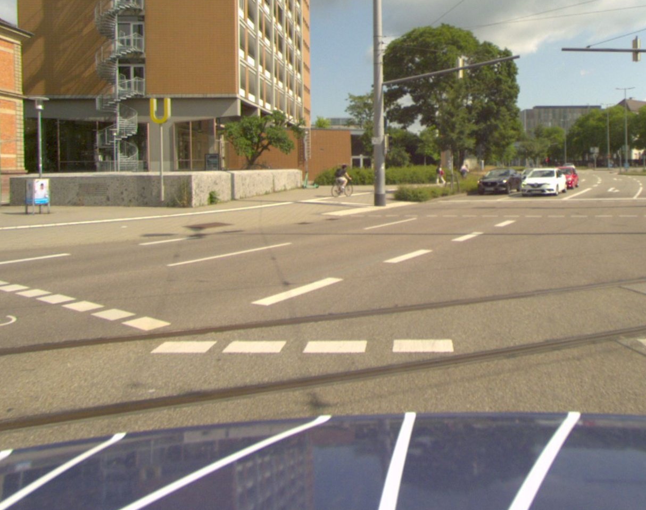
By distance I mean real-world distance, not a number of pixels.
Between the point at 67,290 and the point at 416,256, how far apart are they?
563 centimetres

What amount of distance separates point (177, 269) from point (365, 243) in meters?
4.06

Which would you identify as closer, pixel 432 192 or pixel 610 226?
pixel 610 226

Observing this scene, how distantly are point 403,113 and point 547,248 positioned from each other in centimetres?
5653

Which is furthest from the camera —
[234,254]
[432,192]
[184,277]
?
[432,192]

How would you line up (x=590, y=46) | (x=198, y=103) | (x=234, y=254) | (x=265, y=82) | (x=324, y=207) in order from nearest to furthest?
(x=234, y=254) < (x=590, y=46) < (x=324, y=207) < (x=198, y=103) < (x=265, y=82)

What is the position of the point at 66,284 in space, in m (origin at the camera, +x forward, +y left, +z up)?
(8.66, 3.87, -0.37)

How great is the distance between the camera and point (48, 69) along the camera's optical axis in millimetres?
43303

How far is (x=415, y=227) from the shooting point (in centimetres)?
1423

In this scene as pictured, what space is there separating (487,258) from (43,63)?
46.3 meters

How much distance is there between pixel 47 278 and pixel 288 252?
13.6 ft

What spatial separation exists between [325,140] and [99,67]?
62.5ft

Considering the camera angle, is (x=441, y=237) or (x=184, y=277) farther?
(x=441, y=237)

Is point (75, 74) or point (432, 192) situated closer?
point (432, 192)

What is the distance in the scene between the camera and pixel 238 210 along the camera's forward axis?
2010 centimetres

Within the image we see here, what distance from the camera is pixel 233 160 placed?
46565mm

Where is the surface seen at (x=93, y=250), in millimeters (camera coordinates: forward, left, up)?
(12651, 5159, 218)

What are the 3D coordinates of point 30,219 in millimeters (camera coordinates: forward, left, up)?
(18430, 9543, 1375)

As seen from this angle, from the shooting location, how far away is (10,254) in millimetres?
12537

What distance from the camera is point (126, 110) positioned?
43493mm

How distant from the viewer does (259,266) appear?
9185 mm

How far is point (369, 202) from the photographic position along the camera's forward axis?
23095mm

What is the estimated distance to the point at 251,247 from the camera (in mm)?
11783
